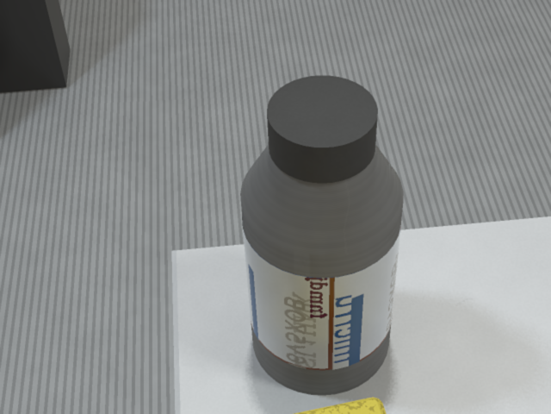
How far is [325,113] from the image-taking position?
24.8cm

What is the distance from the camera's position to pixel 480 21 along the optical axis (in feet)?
5.525

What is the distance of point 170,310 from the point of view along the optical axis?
124.8 centimetres

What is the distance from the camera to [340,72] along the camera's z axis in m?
1.594

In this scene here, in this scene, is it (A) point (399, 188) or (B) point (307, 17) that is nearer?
(A) point (399, 188)

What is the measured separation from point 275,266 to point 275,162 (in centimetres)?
3.2

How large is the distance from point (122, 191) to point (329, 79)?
1178 millimetres

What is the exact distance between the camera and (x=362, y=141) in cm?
24.3

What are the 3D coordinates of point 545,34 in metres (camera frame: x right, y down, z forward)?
(0.484, -0.309, 1.651)

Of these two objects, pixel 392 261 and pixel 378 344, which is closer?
pixel 392 261

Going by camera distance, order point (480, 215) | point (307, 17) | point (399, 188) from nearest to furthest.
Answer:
1. point (399, 188)
2. point (480, 215)
3. point (307, 17)

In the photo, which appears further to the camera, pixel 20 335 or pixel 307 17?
pixel 307 17

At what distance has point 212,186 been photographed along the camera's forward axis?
1409 mm

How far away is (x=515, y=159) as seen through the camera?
143.1 cm

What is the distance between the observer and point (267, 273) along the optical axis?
10.69 inches

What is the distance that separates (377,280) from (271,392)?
62mm

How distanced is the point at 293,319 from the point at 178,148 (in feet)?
3.966

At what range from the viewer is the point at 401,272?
34.2cm

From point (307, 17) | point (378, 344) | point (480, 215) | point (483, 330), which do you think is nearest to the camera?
point (378, 344)

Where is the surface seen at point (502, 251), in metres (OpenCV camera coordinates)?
(0.086, 0.017, 0.348)

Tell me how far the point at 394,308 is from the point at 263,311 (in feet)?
0.209

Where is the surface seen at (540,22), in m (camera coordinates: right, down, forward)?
(0.481, -0.334, 1.675)

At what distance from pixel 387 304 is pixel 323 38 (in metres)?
1.413
